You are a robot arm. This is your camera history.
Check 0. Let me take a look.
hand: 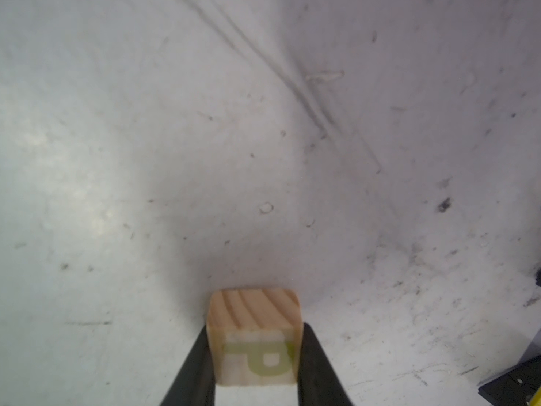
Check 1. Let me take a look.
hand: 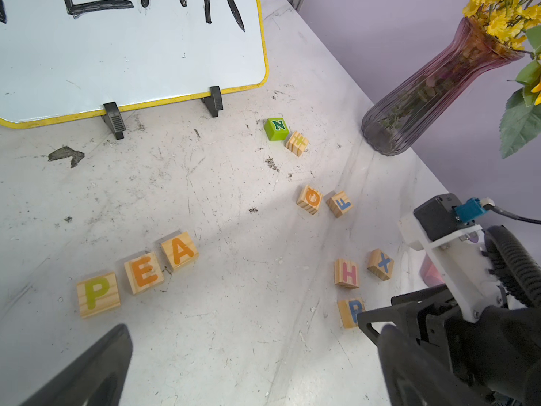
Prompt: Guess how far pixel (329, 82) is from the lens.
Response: 547 millimetres

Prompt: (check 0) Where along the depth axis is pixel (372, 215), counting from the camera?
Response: 90 millimetres

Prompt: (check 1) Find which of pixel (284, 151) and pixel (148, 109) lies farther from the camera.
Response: Pixel (284, 151)

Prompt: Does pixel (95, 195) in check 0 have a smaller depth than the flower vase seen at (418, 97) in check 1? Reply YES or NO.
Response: YES

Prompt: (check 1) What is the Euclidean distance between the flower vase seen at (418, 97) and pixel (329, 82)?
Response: 188 millimetres

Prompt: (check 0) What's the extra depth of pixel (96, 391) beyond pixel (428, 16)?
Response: 30 millimetres

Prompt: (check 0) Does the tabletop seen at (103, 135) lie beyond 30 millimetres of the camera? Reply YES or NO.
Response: YES

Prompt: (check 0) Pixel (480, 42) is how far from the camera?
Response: 71 millimetres

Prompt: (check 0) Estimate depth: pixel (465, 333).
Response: 166 millimetres

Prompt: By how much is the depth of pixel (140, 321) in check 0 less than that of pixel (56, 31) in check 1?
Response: 157 millimetres

